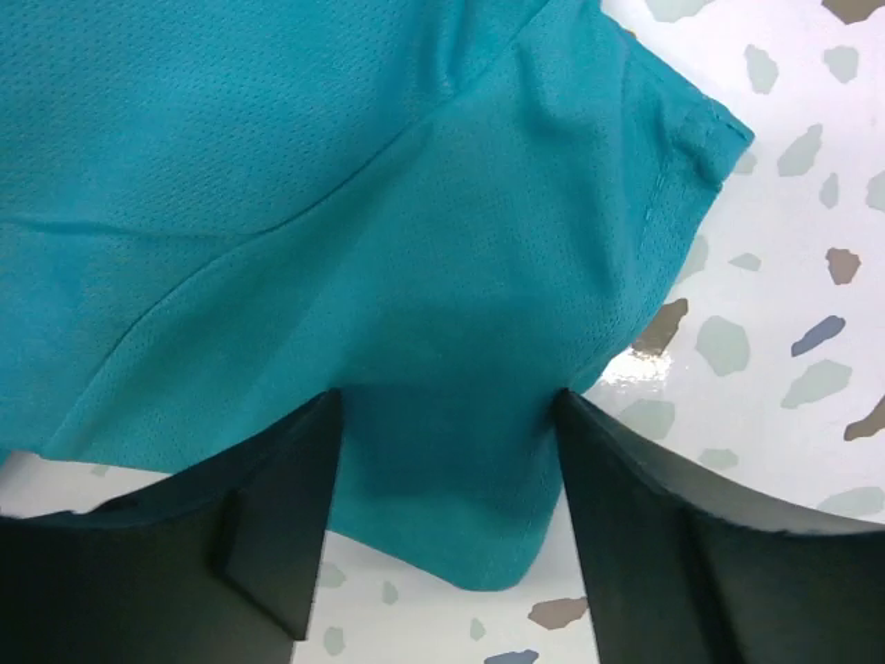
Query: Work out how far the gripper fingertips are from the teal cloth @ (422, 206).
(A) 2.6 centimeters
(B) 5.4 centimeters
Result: (B)
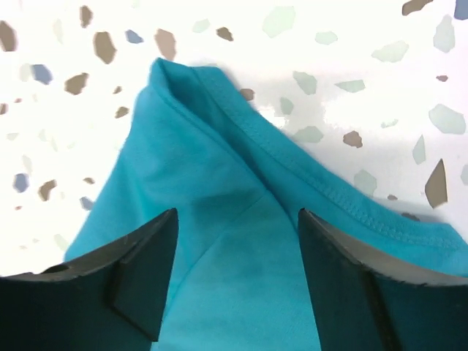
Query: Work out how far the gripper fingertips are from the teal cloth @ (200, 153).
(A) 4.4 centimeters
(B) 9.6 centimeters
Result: (A)
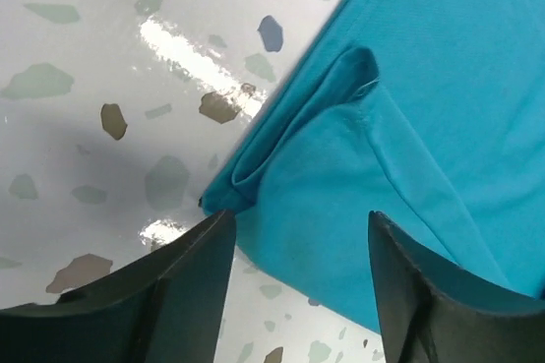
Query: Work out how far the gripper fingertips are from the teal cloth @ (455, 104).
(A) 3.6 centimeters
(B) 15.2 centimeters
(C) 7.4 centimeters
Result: (B)
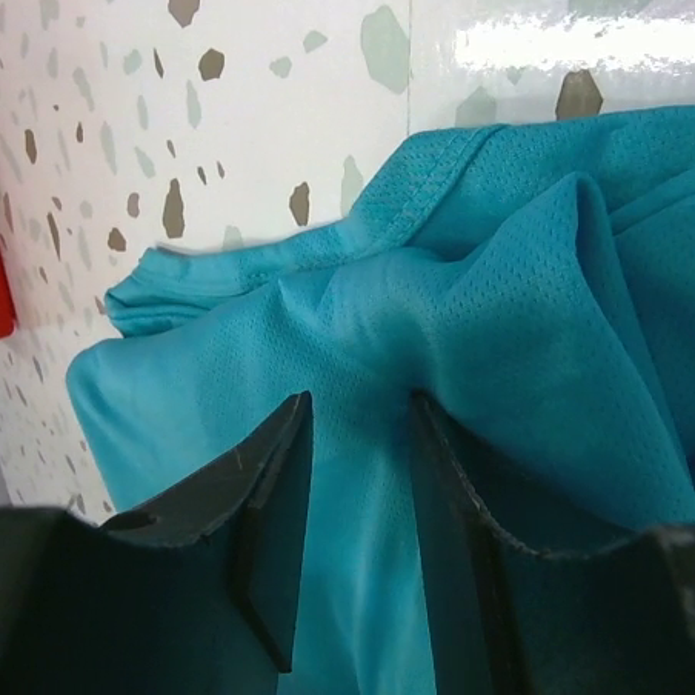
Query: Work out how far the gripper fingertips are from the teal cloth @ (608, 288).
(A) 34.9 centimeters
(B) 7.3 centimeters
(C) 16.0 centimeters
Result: (B)
